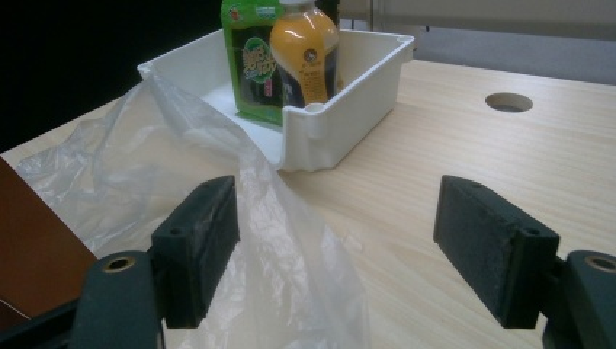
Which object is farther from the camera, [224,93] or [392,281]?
[224,93]

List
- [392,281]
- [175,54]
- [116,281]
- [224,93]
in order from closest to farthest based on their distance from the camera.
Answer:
[116,281]
[392,281]
[175,54]
[224,93]

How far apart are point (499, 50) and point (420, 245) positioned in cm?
227.4

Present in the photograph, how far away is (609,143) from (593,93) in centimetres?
9.6

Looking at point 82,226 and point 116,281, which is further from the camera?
point 82,226

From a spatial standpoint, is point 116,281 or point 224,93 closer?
point 116,281

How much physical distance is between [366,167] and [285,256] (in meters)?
0.20

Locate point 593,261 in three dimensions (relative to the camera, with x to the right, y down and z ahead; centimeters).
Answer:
(5.7, 1.7, 6.2)

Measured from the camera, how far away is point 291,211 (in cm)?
15.4

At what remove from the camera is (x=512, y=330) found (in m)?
0.19

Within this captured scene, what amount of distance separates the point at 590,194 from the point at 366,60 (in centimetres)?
26.7

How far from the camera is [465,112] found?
37.1 cm

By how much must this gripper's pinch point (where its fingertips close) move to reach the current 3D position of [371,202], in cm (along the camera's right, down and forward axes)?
(4.8, 1.9, 17.0)

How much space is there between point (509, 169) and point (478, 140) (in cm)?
4.9

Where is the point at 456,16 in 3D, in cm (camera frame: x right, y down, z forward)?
(68.8, -72.7, 144.3)

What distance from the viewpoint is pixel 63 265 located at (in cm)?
18.6

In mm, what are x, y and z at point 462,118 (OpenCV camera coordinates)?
(180, -65, 364)

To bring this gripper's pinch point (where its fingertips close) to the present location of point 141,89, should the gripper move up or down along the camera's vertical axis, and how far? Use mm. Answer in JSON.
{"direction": "up", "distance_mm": 67}

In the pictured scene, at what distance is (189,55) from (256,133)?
16.6 centimetres

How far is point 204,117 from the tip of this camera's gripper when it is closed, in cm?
10.7

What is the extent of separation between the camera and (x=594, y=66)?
1.73 m

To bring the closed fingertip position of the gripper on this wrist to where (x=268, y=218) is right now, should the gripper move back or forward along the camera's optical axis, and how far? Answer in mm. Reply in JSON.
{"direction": "forward", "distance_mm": 31}

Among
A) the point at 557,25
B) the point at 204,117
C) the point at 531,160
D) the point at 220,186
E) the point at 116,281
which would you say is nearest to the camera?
the point at 116,281

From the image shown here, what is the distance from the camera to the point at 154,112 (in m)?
0.22

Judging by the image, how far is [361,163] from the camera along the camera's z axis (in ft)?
1.06

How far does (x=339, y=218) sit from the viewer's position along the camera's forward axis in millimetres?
273

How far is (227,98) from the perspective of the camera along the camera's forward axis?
1.577 ft
